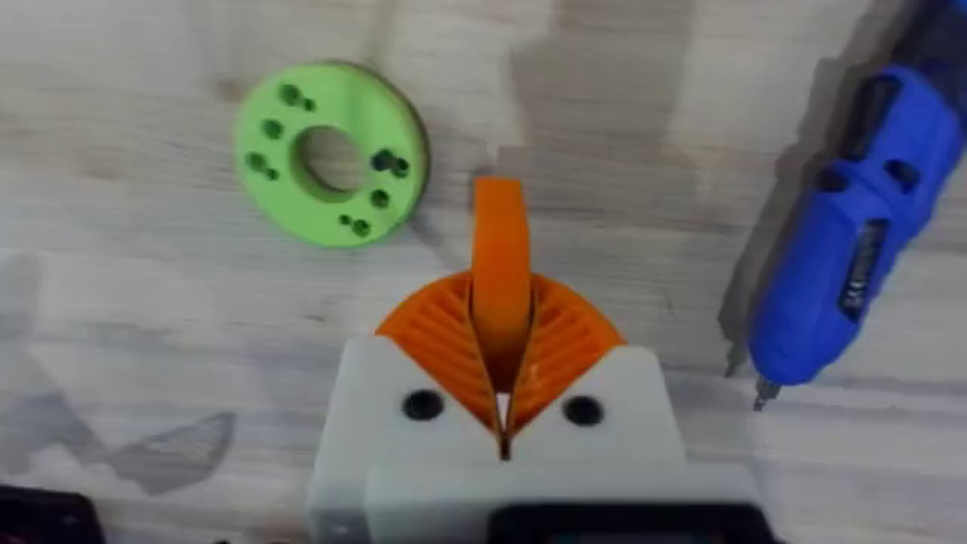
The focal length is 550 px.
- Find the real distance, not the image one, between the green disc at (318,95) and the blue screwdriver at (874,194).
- 246 mm.
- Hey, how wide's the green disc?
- 91 mm.
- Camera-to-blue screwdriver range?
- 236 mm.
